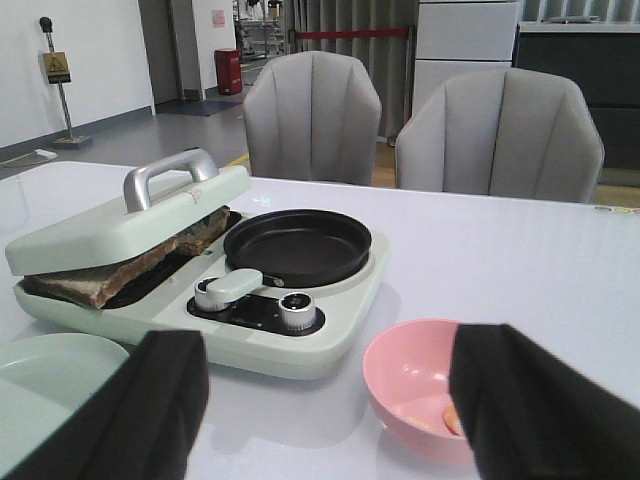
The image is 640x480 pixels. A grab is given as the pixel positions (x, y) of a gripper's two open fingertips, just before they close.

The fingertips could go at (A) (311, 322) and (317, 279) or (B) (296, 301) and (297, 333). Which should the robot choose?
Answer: B

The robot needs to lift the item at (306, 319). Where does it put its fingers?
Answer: [[267, 318], [326, 315]]

